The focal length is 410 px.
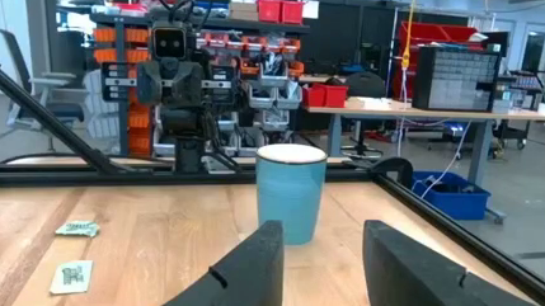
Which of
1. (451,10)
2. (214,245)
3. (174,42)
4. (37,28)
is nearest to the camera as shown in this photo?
(214,245)

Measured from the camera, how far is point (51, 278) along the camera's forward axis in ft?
1.421

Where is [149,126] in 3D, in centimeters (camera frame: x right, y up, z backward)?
(-73.7, 15.9, -248.3)

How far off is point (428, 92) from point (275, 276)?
8.580 feet

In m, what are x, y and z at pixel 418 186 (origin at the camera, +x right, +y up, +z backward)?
(1.030, -0.233, -2.862)

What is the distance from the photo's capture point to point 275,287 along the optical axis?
0.082m

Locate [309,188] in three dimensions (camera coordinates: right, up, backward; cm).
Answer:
(4.6, -4.5, -51.2)

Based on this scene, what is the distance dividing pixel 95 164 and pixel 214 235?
29.6 centimetres

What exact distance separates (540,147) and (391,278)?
19.173 ft

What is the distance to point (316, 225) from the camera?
0.603 m

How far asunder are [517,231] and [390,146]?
5.252 ft

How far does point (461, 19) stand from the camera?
4952mm

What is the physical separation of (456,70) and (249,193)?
2.175 meters

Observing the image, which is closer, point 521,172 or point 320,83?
point 320,83

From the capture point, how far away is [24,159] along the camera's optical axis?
2.592ft

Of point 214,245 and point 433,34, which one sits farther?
point 433,34

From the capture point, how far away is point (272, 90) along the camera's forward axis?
2.270m

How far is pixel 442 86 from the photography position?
2481mm

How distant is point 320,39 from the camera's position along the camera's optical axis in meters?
4.456

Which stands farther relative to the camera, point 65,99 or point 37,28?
point 37,28

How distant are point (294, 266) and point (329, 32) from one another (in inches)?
168.53

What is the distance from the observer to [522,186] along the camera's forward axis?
355.9 centimetres

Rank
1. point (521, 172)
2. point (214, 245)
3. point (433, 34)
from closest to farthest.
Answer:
1. point (214, 245)
2. point (433, 34)
3. point (521, 172)
